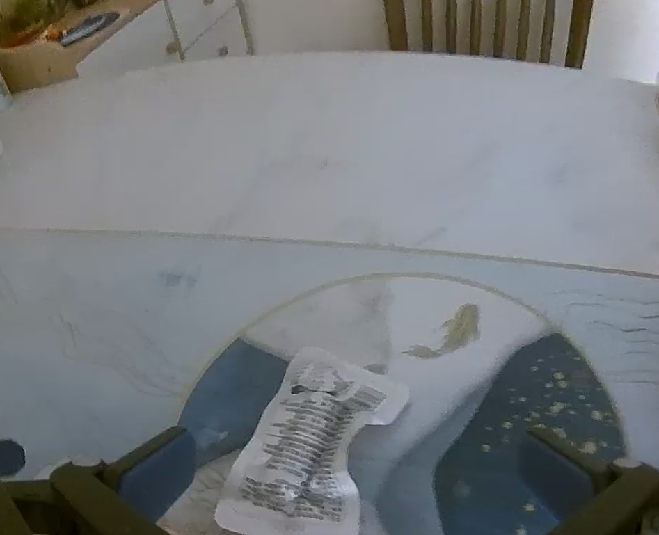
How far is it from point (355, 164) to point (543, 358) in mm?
218

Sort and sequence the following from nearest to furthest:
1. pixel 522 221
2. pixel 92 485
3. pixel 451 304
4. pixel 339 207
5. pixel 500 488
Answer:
1. pixel 92 485
2. pixel 500 488
3. pixel 451 304
4. pixel 522 221
5. pixel 339 207

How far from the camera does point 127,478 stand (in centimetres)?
9.4

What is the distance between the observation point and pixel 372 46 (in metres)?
1.18

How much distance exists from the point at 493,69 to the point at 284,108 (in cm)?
21.8

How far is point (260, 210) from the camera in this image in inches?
15.51

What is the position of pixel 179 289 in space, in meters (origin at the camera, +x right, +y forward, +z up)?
(-0.104, 0.351, -0.014)

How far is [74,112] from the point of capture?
23.32 inches

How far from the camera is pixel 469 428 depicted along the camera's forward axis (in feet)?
0.83

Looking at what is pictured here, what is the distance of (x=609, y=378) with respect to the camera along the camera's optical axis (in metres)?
0.26

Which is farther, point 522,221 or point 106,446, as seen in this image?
point 522,221

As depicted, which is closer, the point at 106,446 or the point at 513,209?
the point at 106,446

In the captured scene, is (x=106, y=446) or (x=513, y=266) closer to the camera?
(x=106, y=446)

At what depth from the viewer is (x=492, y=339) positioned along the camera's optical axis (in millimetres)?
287

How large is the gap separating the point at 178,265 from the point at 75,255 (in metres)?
0.11

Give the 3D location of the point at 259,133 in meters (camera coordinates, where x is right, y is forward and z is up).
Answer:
(-0.065, 0.469, 0.124)

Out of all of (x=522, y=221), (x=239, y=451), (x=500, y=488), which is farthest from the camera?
(x=522, y=221)

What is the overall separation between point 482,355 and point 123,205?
12.73 inches

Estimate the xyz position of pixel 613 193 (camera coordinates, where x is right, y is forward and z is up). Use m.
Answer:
(0.217, 0.356, 0.062)

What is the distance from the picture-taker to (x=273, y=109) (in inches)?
19.49

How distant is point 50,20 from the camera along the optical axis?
0.86 metres

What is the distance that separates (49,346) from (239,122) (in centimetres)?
27.3

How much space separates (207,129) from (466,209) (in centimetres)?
26.9
